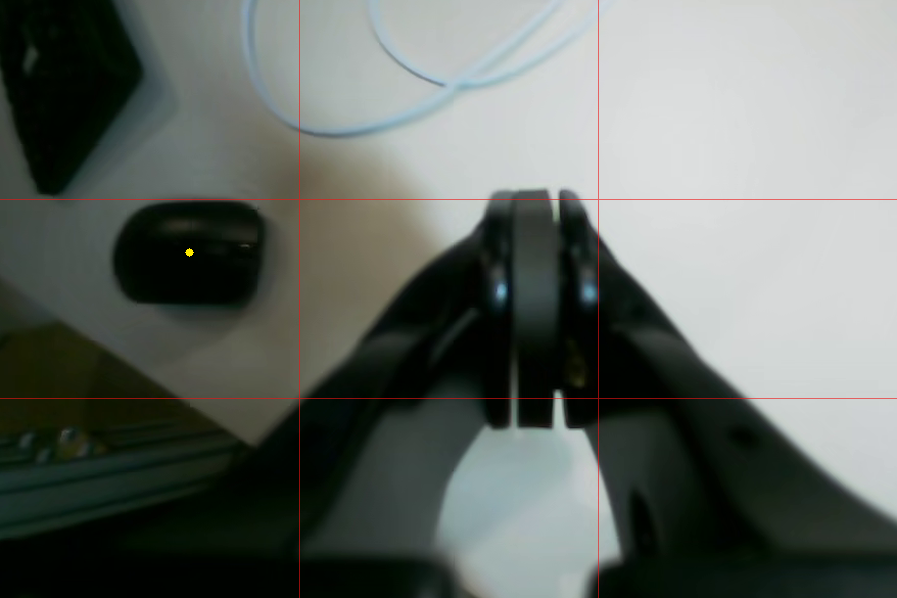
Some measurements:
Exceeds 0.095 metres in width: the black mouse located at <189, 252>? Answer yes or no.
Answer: no
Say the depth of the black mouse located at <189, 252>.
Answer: around 0.322 metres
